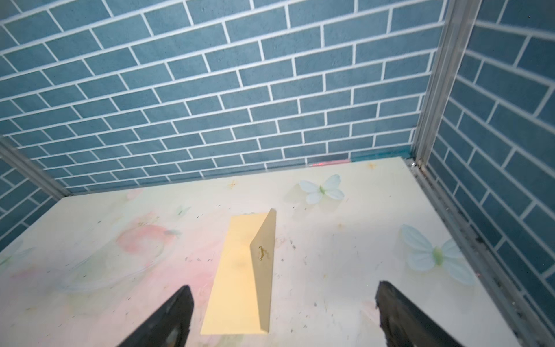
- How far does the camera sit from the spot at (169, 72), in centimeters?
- The camera is 44.8 centimeters from the spot at (169, 72).
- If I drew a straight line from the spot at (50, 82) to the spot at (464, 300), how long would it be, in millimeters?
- Looks like 938 millimeters.
